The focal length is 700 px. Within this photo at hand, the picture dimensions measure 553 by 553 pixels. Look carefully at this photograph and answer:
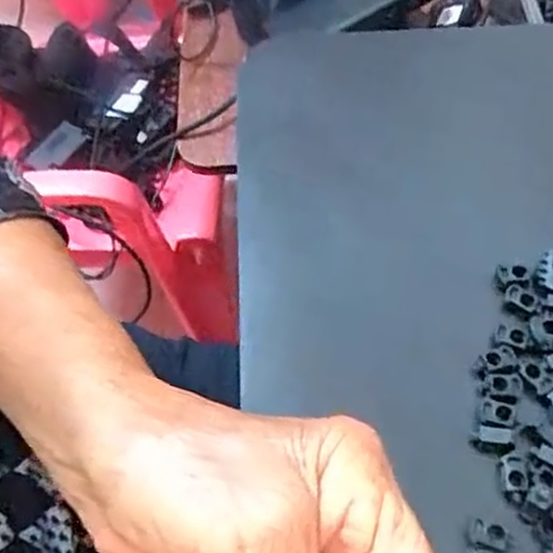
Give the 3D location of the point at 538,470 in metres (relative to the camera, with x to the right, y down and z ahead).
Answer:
(0.097, 0.070, 0.259)

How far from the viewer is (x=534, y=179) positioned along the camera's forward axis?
18.74 inches

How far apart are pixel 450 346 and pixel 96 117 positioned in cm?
50.3

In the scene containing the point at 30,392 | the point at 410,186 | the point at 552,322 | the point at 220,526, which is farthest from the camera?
the point at 410,186

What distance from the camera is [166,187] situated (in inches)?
33.93

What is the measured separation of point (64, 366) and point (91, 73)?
0.71 meters

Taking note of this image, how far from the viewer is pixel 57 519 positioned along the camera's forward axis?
32.0 cm

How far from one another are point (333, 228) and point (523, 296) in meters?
0.33

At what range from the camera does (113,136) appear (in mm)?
848

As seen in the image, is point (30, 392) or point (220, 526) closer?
point (220, 526)

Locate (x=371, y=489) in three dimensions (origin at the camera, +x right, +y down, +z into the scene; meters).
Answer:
(0.027, 0.058, 0.199)

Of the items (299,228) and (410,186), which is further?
(299,228)

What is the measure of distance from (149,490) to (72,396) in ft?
0.14

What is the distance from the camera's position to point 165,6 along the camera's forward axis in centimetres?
97.5

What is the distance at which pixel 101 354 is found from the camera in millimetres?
233

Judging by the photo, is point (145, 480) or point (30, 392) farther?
point (30, 392)

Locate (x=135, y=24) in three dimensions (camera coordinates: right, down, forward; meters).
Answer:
(-0.209, -0.377, 1.015)

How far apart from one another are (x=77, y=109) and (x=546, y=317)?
686 millimetres

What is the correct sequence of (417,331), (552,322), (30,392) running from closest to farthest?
1. (30,392)
2. (552,322)
3. (417,331)

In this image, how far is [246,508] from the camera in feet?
0.63

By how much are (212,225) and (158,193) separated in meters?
0.08

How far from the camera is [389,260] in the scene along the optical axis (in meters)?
0.59

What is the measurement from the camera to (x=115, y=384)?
0.22 meters
